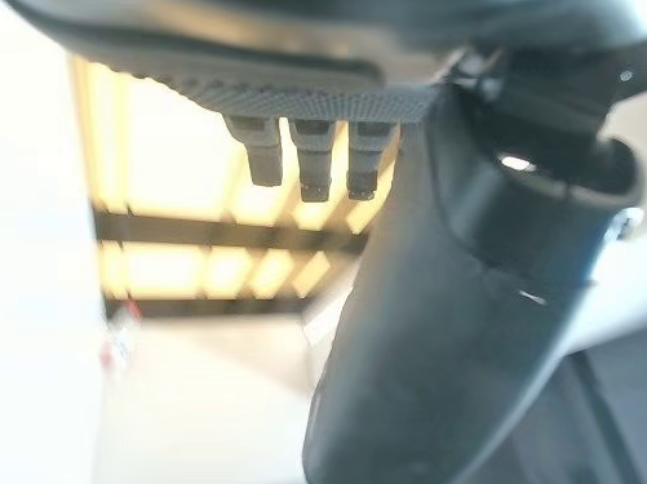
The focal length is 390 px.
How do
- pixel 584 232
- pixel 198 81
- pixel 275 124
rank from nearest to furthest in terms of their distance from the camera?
pixel 584 232 → pixel 198 81 → pixel 275 124

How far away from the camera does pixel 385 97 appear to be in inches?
2.65

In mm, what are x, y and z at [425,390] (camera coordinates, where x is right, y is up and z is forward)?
(19, -28, 72)

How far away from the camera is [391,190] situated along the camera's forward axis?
0.068 metres

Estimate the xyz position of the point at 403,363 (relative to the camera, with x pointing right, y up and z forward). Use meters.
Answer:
(0.015, -0.023, 0.072)

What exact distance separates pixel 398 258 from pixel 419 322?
12 mm

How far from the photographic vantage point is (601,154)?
5.1 cm

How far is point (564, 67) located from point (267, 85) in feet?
0.154

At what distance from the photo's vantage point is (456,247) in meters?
0.058

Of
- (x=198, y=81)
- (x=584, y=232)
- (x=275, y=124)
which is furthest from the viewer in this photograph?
(x=275, y=124)

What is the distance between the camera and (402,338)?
0.232 feet

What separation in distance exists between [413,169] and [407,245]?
0.51 inches

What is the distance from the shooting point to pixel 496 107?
0.176 feet

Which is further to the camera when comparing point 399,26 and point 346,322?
point 346,322

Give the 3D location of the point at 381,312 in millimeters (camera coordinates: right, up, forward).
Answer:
(11, -13, 73)

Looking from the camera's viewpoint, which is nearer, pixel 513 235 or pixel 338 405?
pixel 513 235

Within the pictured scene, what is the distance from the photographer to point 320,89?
0.068m

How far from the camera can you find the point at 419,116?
0.230 ft

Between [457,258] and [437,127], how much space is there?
0.068 feet

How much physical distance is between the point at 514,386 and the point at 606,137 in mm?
42

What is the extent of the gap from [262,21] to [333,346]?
0.066 m

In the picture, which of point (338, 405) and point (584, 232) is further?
point (338, 405)

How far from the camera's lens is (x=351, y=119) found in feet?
0.265
